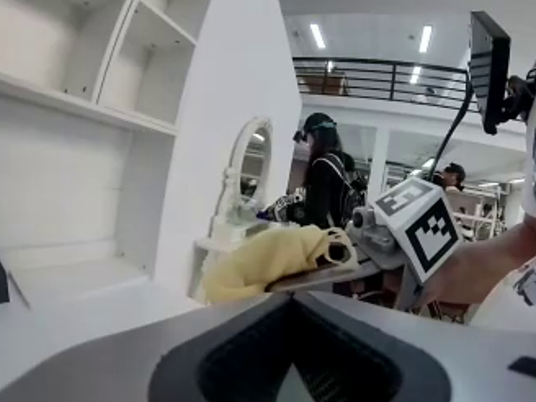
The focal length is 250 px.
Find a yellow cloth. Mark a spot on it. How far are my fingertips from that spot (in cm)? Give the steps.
Where the fingertips would meet: pixel (311, 284), depth ≈ 11.0 cm
Yellow cloth: pixel (286, 250), depth ≈ 21.7 cm
Ahead = object depth - fingertip depth = 21.7 - 11.0 = 10.7 cm
Right of the fingertips ≈ -1.5 cm
Down from the fingertips ≈ 1.9 cm
Distance = √(ahead² + right² + down²) = √(10.7² + (-1.5)² + 1.9²) = 11.0 cm
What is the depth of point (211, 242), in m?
1.372
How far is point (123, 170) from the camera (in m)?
0.824
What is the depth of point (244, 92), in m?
1.558
